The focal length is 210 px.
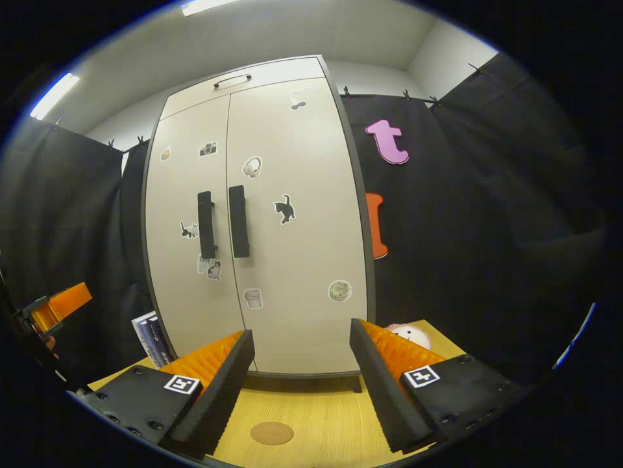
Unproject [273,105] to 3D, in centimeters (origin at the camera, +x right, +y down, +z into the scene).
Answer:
(-7.9, -33.5, 38.6)

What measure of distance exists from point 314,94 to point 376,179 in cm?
56.3

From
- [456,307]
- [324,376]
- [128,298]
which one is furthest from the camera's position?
[456,307]

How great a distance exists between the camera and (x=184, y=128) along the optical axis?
15.42 inches

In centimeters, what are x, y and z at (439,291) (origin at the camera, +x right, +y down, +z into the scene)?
(63.3, 31.0, 84.6)

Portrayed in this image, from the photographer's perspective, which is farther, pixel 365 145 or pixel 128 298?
pixel 365 145

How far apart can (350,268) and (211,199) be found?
0.317 metres

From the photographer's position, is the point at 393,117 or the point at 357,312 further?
the point at 393,117

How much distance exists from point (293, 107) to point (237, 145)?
0.528 ft

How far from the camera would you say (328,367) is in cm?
38.1

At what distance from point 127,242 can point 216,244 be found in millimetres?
621

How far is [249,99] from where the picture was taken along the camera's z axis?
38.9 cm

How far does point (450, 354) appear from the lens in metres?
0.490

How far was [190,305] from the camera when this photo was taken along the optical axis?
1.265 feet

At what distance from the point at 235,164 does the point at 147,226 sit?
0.921 ft

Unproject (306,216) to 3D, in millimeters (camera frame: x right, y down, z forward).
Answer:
(-9, -37, 381)

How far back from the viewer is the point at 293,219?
0.381m

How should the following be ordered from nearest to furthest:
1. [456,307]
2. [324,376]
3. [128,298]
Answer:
[324,376]
[128,298]
[456,307]

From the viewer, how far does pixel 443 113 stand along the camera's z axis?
809 millimetres

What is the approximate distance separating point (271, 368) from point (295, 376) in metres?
0.061

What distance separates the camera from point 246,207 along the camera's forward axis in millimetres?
382

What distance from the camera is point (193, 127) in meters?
0.390

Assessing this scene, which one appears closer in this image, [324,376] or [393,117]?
[324,376]
